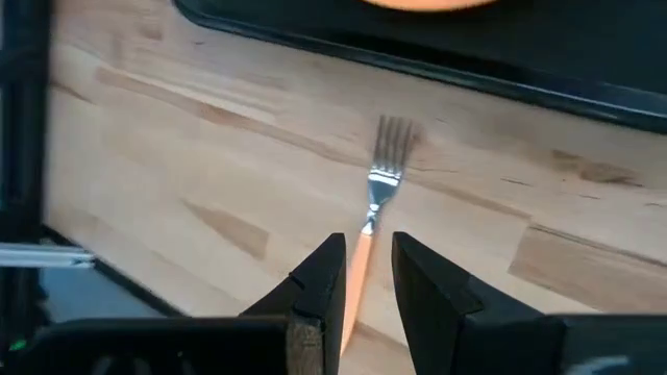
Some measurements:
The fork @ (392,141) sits 0.157 metres from the gripper's fingertips.
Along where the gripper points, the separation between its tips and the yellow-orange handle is 0.136 metres.
